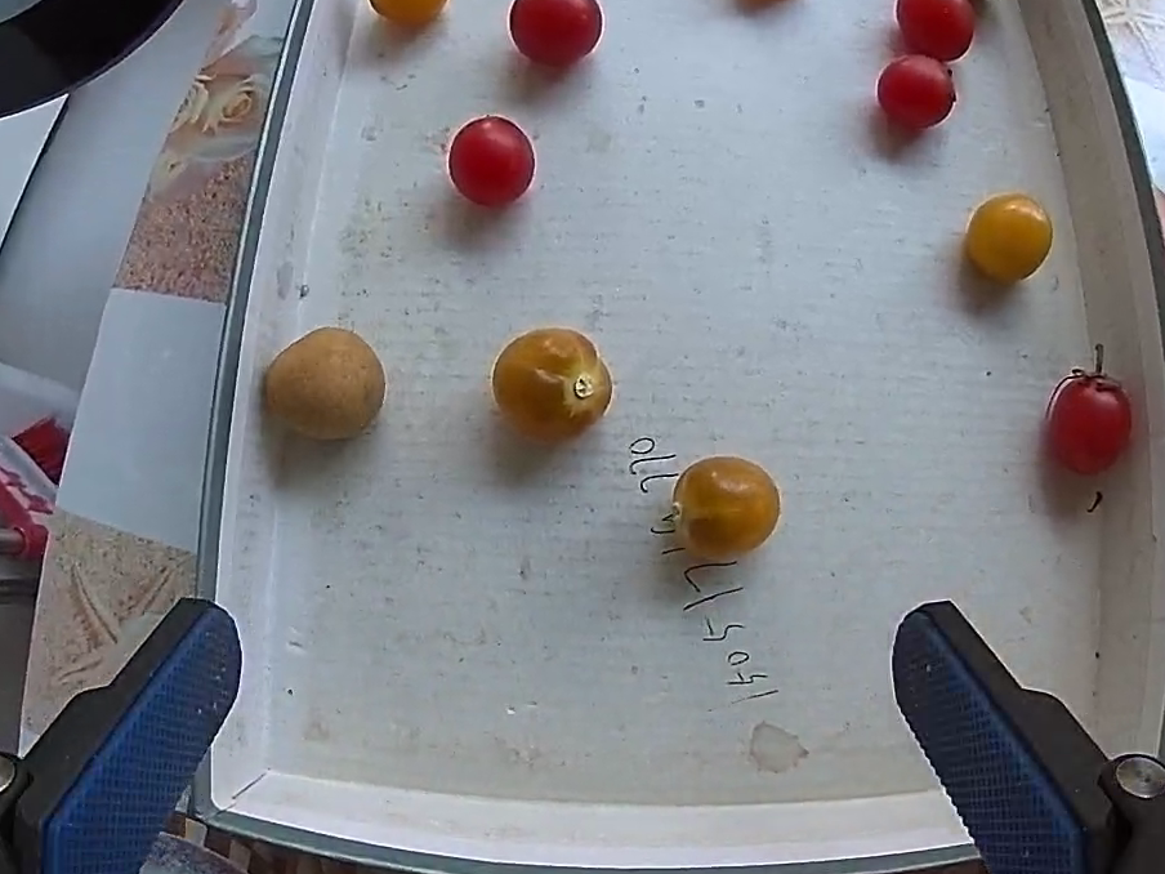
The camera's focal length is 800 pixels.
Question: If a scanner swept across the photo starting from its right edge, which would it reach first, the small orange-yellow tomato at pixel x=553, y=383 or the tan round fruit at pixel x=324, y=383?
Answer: The small orange-yellow tomato

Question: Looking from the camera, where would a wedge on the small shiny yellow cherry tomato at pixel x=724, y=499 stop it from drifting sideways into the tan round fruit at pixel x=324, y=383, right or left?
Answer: Left

